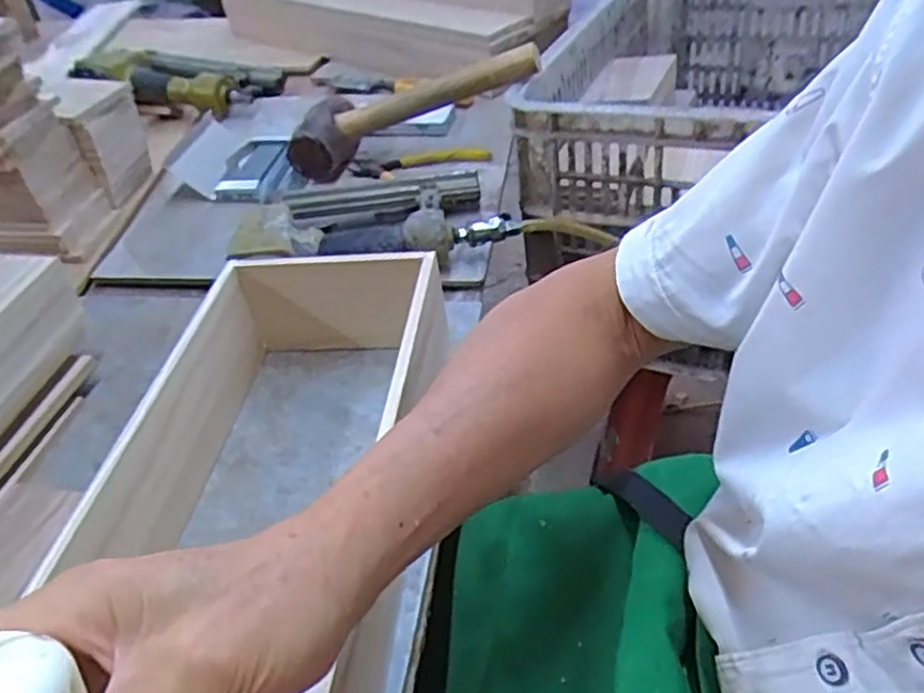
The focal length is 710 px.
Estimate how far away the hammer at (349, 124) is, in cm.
79.1
